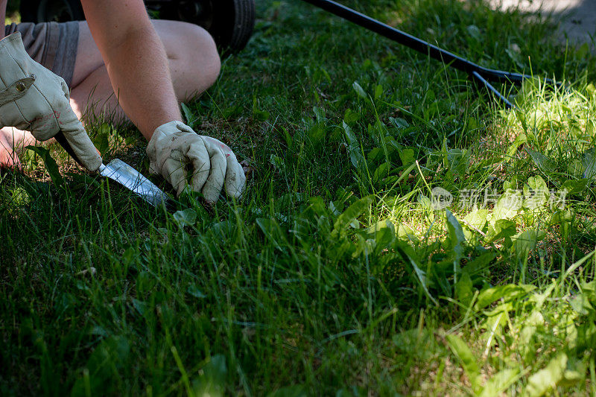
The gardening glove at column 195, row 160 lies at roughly 1.250 metres from the camera.
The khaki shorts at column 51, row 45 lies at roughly 1.546 metres from the camera.
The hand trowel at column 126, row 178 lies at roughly 1.292 metres from the camera.
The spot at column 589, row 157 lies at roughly 1.329 metres from the camera.
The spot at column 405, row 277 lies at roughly 1.105 metres from the camera.
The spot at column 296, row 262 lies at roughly 1.132 metres from the camera.
